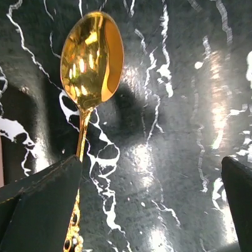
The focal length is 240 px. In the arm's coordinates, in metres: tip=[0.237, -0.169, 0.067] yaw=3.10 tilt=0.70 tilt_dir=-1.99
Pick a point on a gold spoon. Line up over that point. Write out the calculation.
Gold spoon: at (91, 50)
Where the gripper would land: (132, 139)
Error right in the picture ≈ -0.032 m
Error up in the picture ≈ 0.068 m
Picture right, in the arm's axes = (cos(yaw), sin(yaw)) = (cos(3.10), sin(3.10)) = (-0.999, 0.042)
Picture up, in the arm's axes = (-sin(yaw), cos(yaw)) = (-0.042, -0.999)
Move = error right × picture right + error up × picture up = -0.032 × (-0.999, 0.042) + 0.068 × (-0.042, -0.999) = (0.029, -0.069) m
New position = tip + move = (0.237, -0.169) + (0.029, -0.069) = (0.266, -0.238) m
Length of the move = √(0.029² + (-0.069)²) = 0.075 m
Already lined up (within 0.02 m)? 0.075 ≥ 0.02, so no
